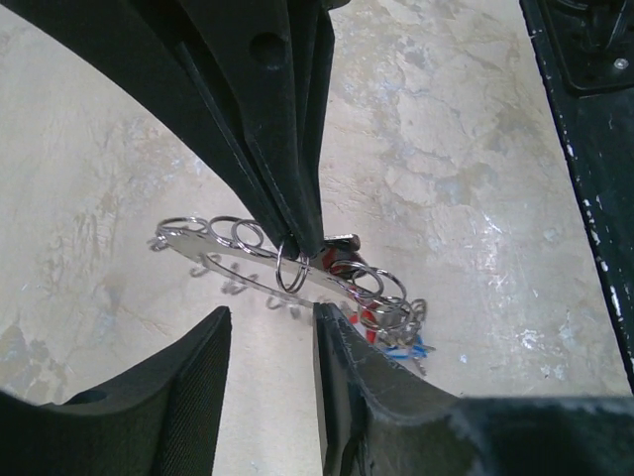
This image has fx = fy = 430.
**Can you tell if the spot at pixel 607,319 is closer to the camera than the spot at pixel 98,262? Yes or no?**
Yes

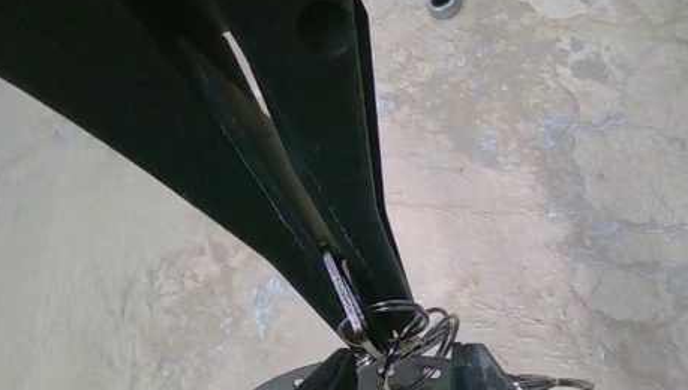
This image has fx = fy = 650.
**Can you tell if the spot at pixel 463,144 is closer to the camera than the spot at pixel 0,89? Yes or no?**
Yes

